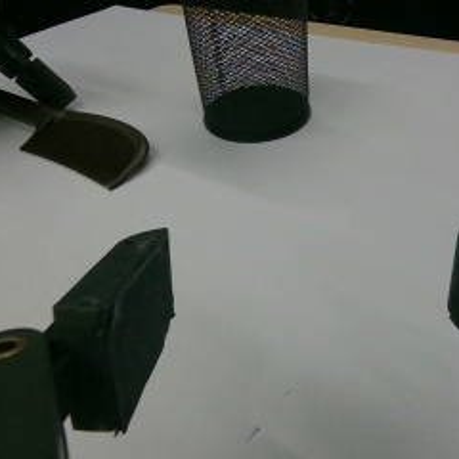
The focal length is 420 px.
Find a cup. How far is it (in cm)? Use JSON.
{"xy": [245, 33], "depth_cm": 24.7}
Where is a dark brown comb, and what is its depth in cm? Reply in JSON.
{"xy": [88, 142], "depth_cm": 30.4}
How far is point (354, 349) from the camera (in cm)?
17.4
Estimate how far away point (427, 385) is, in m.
0.160
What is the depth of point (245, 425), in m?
0.154
